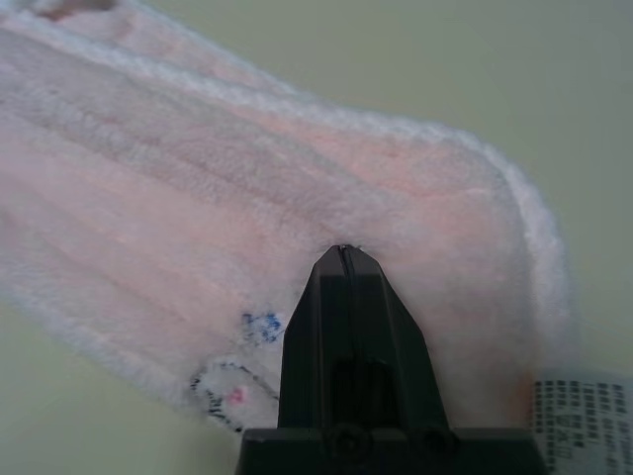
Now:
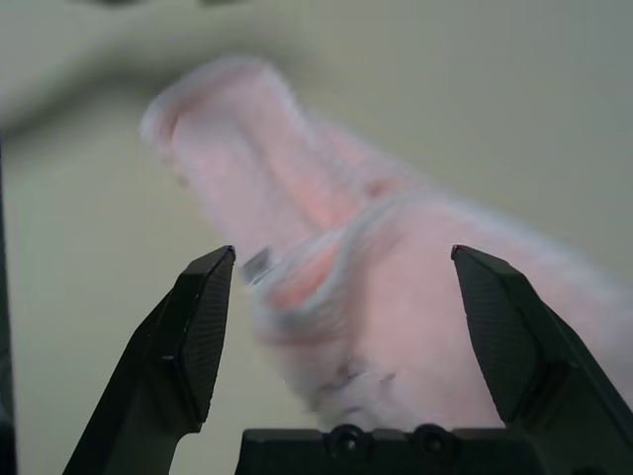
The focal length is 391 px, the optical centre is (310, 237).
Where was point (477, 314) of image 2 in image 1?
on the gripper
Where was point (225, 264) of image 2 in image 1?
on the gripper
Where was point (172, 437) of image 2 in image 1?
on the gripper
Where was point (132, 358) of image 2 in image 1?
on the gripper
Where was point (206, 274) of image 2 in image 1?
on the gripper
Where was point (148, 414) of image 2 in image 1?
on the gripper
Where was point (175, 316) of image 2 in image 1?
on the gripper
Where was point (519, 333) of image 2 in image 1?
on the gripper
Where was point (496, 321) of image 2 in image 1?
on the gripper
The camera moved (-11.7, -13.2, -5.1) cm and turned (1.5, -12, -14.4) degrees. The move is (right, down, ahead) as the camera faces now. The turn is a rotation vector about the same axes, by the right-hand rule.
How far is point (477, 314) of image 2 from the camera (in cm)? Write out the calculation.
In image 1: it moves with the camera, so can't triangulate
Depth ≈ 10.8 cm
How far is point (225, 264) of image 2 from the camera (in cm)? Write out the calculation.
In image 1: it moves with the camera, so can't triangulate
Depth ≈ 12.0 cm
